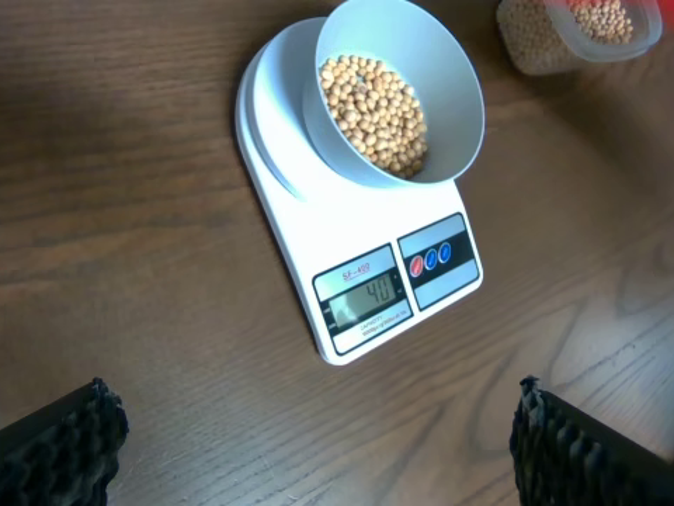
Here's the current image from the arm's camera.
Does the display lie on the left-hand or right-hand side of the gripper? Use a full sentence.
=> Relative to the gripper, the display is on the right.
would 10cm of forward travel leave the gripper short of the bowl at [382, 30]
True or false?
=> True.
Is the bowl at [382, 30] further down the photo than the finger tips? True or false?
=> False.
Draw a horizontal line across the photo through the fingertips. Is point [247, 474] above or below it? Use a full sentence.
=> Point [247, 474] appears below the fingertips in the photo.
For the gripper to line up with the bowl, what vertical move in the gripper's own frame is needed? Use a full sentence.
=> Viewed through the wrist-mounted camera, the bowl is displaced vertically from the gripper's boresight by 7.2cm up.
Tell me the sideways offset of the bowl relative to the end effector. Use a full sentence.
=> I need to move sideways to line up with the bowl, and the move is 3.9cm to the right.
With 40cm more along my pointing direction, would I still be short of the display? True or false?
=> False.
